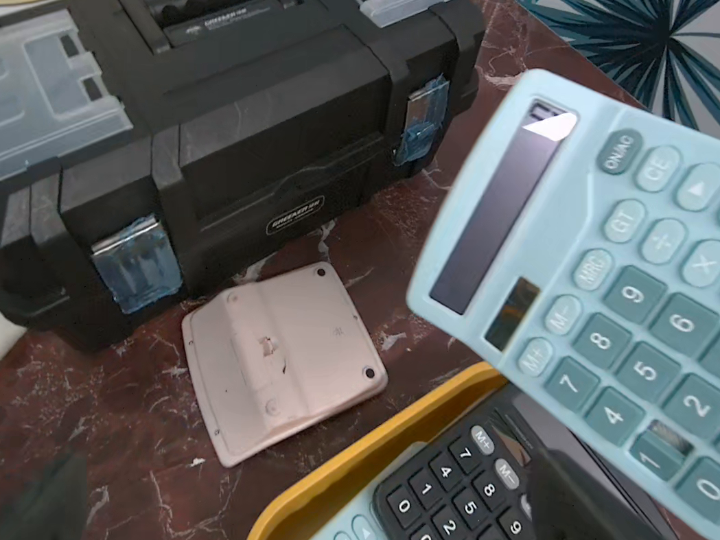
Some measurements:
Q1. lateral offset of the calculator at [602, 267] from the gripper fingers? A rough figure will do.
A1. Right 5in

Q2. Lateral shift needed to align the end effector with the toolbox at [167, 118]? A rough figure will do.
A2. Left 3in

